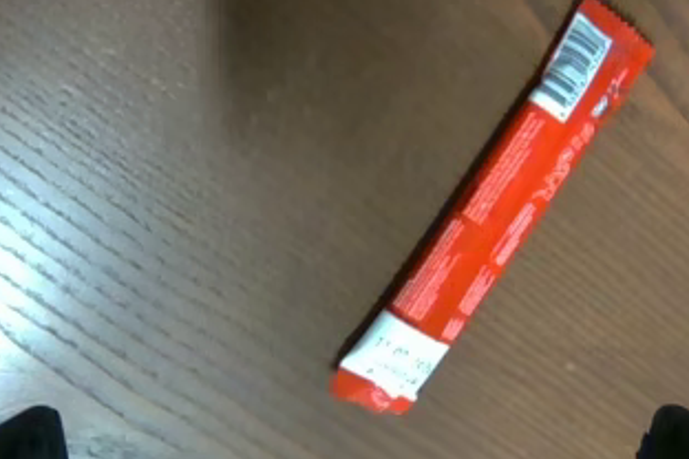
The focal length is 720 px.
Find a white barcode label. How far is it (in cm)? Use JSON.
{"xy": [575, 65], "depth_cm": 23.2}
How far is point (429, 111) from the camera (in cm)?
23.5
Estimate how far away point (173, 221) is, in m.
0.23
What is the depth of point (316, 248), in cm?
23.7
